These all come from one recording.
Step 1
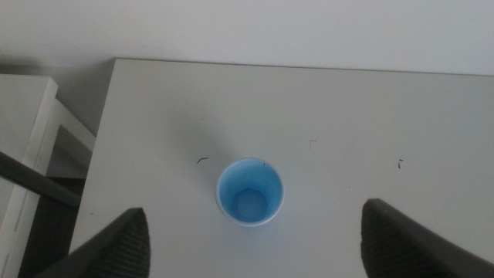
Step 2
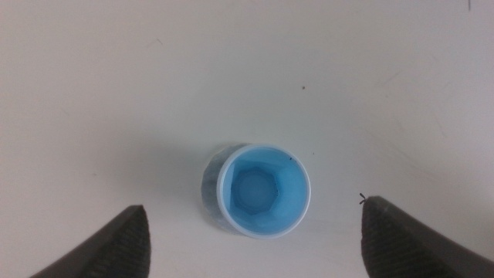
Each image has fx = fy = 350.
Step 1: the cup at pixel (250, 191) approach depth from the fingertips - 292 mm.
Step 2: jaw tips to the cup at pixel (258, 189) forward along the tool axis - 200 mm.
